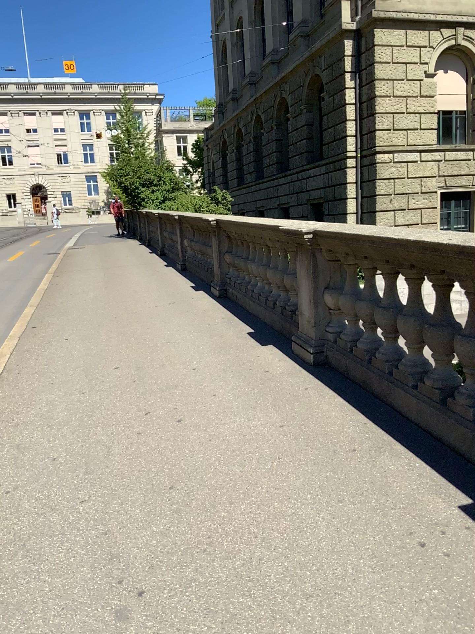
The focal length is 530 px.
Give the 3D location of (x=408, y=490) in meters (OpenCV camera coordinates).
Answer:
(0.76, 0.78, 2.36)

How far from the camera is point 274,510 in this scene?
2.31 metres

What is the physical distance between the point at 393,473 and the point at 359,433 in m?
0.43

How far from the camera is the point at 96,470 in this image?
278 centimetres

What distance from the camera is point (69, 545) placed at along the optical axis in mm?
2191

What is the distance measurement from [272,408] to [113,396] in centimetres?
120

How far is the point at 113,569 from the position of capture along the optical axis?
202 cm

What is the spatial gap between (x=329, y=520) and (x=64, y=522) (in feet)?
3.83

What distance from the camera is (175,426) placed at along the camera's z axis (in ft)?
10.7

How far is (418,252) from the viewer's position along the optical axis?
2.64 m

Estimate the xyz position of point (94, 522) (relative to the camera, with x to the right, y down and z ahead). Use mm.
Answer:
(-637, 914, 2328)

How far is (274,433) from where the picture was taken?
304cm

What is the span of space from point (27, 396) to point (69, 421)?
28.5 inches

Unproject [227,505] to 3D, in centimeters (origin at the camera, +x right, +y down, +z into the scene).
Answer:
(-5, 85, 238)

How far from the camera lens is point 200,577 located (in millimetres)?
1938

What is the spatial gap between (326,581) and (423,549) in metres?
0.41

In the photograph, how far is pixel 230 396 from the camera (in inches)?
144
